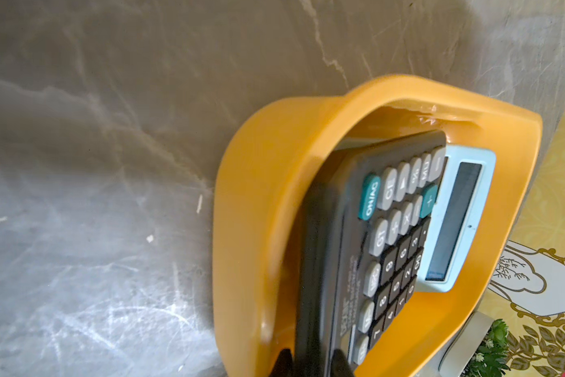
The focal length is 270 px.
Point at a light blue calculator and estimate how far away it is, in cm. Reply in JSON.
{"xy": [460, 210], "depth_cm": 21.3}
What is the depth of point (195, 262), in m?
0.127
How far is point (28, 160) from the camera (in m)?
0.081
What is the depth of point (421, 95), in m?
0.080
